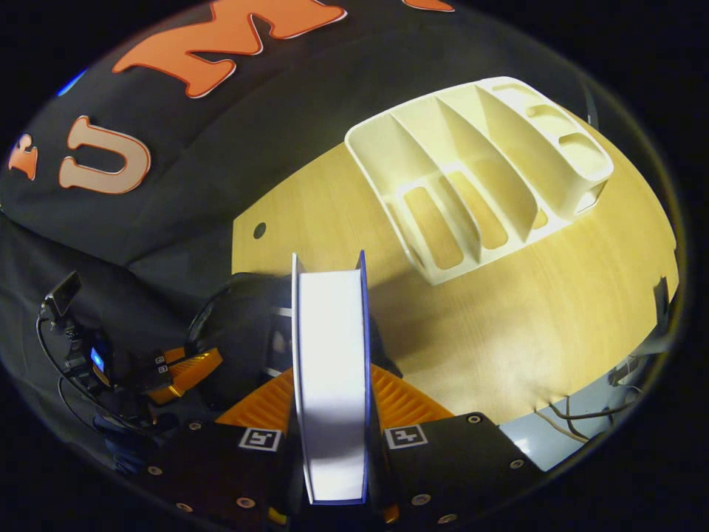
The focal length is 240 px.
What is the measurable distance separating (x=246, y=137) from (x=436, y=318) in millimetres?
581

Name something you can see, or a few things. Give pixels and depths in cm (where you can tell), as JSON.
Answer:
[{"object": "dark schoolbag", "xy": [244, 332]}, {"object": "cream bookshelf", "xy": [480, 177], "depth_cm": 36.0}, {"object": "book", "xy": [331, 369], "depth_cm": 10.2}]

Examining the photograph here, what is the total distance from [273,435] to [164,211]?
793 mm

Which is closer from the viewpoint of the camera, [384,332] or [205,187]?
[384,332]

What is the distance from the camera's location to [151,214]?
0.53 m

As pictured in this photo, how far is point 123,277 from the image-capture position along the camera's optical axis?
0.55 metres

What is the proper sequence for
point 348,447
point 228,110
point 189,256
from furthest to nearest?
point 189,256, point 228,110, point 348,447

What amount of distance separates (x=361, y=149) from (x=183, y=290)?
0.93 metres

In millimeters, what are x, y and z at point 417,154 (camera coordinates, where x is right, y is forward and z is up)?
(113, 353, 215)

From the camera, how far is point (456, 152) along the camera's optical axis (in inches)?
14.15

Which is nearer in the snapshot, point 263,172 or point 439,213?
point 439,213

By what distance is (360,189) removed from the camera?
1.658 feet

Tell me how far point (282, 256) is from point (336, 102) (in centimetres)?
44.8

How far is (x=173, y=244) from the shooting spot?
0.72 m

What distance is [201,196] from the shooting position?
1.872 ft

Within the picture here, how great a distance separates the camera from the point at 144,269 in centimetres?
70.0

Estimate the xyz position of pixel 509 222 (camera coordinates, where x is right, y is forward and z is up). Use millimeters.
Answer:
(256, 320, 80)

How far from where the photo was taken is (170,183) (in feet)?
1.52
